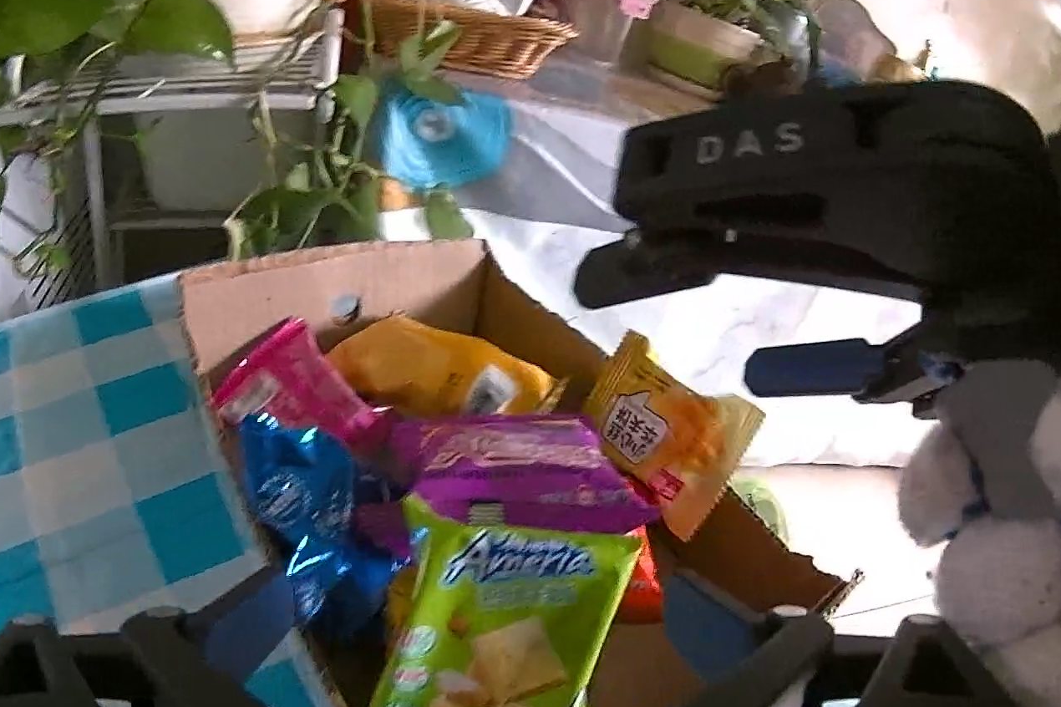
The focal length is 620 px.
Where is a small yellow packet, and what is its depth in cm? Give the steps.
Location: (399, 363)
Edges: (338, 344), (550, 408)
Size in pixels = sqrt((550 - 338)^2 + (408 - 344)^2) = 221 px
Physical size: about 11.5 cm
Distance = focal length * physical size / size in pixels = 620 * 11.5 / 221 = 32.3 cm
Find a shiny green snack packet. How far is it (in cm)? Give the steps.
Location: (496, 653)
Edges: (407, 620), (597, 656)
Size in pixels = sqrt((597 - 407)^2 + (656 - 620)^2) = 193 px
Physical size: about 5.6 cm
Distance = focal length * physical size / size in pixels = 620 * 5.6 / 193 = 18.0 cm
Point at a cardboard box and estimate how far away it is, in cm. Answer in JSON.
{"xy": [445, 283], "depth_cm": 37.2}
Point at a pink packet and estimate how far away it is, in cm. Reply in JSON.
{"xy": [283, 378], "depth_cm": 30.2}
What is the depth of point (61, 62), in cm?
26.3
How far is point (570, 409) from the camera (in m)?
0.329
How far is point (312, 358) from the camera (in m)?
0.306
